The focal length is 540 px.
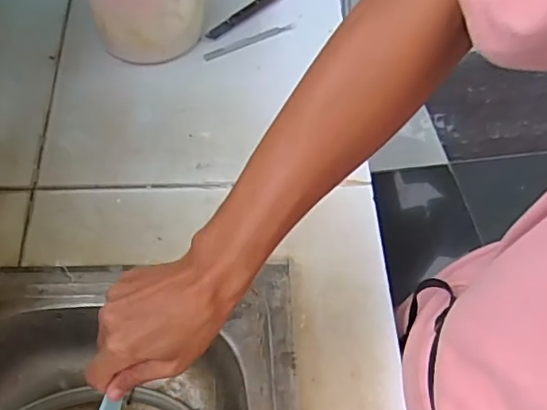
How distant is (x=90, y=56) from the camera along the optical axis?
75.2 cm

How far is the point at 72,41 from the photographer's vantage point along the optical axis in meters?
0.76

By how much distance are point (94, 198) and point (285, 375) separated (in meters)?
0.30

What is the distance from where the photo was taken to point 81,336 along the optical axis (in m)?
0.58

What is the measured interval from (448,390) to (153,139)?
17.68 inches

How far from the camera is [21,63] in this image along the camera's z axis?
75.6cm

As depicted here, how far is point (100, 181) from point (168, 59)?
21.5cm

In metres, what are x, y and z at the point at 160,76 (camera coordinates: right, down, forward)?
(-0.156, -0.168, 0.739)

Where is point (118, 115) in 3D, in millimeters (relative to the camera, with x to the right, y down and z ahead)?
(-203, -113, 697)

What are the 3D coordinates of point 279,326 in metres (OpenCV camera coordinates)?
(0.004, 0.125, 0.545)

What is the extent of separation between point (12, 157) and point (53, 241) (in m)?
0.14

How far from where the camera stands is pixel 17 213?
1.965ft

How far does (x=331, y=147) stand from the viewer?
366mm

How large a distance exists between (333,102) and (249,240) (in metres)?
0.10

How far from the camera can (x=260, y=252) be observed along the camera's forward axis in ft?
1.23

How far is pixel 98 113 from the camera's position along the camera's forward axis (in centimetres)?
69.9

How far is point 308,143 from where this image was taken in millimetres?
363

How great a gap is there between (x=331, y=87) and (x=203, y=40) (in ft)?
1.53
